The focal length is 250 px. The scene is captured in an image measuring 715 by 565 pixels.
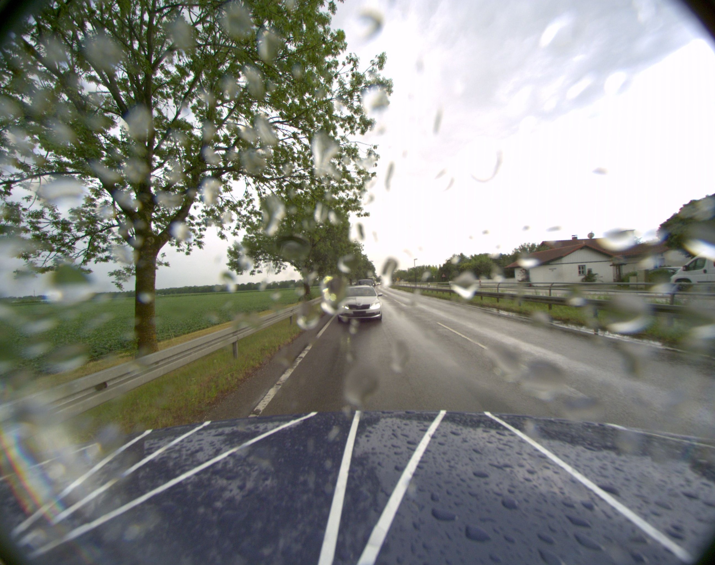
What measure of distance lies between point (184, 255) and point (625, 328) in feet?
54.8

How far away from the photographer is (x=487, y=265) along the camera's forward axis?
40445 millimetres

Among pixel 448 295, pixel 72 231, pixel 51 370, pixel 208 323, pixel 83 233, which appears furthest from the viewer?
pixel 448 295

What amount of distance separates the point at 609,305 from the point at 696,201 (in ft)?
64.2

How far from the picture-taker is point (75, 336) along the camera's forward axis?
1580cm

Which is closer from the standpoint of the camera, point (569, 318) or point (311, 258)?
point (569, 318)

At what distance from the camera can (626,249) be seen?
115 ft

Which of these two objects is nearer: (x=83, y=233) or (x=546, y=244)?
(x=83, y=233)

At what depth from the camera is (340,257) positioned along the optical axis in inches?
1154

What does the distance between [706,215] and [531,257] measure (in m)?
18.3

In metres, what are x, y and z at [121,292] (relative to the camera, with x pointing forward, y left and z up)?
(10.01, 9.47, -0.30)

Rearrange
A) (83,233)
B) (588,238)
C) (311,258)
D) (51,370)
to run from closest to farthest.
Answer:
1. (83,233)
2. (51,370)
3. (311,258)
4. (588,238)

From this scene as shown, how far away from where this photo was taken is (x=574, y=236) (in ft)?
140

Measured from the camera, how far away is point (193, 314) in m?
26.7

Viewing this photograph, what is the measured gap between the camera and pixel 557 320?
906cm

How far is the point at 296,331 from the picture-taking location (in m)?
8.53

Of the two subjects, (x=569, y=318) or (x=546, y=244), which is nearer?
(x=569, y=318)

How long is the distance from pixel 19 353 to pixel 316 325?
14.2 m

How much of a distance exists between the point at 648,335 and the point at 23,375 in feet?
64.2

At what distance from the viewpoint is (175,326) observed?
17.2 metres

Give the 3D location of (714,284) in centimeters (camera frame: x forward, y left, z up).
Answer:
(1401, -1980, 5)

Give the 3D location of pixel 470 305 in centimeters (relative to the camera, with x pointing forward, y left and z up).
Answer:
(1583, -705, -127)

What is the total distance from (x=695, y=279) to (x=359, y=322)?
20136 mm
